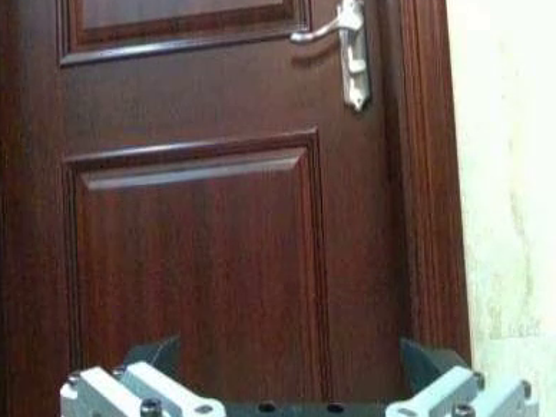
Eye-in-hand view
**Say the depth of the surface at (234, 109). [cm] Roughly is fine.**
~80 cm

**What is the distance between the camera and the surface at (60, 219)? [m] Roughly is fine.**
~0.80 m

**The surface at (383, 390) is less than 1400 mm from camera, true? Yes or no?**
yes

